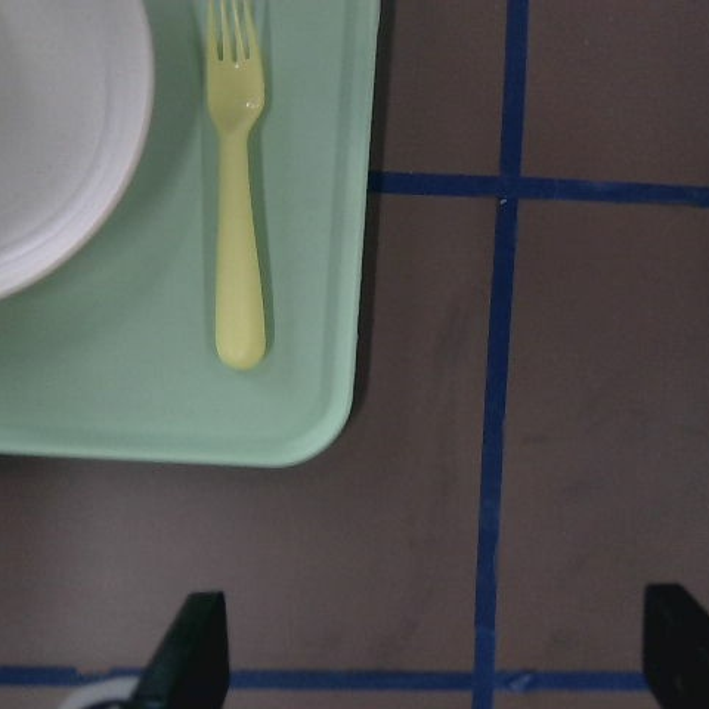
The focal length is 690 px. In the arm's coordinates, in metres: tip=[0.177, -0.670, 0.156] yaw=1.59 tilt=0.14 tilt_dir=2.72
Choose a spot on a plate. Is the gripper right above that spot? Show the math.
Plate: pixel (56, 89)
Spot straight below the gripper: (385, 483)
Gap right in the image: about -0.147 m
Gap up in the image: about 0.187 m
Image right, in the arm's axes = (cos(yaw), sin(yaw)) = (cos(1.59), sin(1.59)) = (-0.019, 1.000)
Image up, in the arm's axes = (-sin(yaw), cos(yaw)) = (-1.000, -0.019)
Move = gap right * image right + gap up * image up = -0.147 * (-0.019, 1.000) + 0.187 * (-1.000, -0.019) = (-0.184, -0.151) m
New position = tip + move = (0.177, -0.670) + (-0.184, -0.151) = (-0.007, -0.821) m
Distance to move = sqrt((-0.184)^2 + (-0.151)^2) = 0.238 m
Lined up (within 0.02 m)? 0.238 >= 0.02, so no
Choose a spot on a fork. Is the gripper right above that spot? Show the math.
Fork: pixel (234, 52)
Spot straight below the gripper: (385, 483)
Gap right in the image: about -0.068 m
Gap up in the image: about 0.206 m
Image right, in the arm's axes = (cos(yaw), sin(yaw)) = (cos(1.59), sin(1.59)) = (-0.019, 1.000)
Image up, in the arm's axes = (-sin(yaw), cos(yaw)) = (-1.000, -0.019)
Move = gap right * image right + gap up * image up = -0.068 * (-0.019, 1.000) + 0.206 * (-1.000, -0.019) = (-0.205, -0.072) m
New position = tip + move = (0.177, -0.670) + (-0.205, -0.072) = (-0.028, -0.742) m
Distance to move = sqrt((-0.205)^2 + (-0.072)^2) = 0.217 m
Lined up (within 0.02 m)? 0.217 >= 0.02, so no
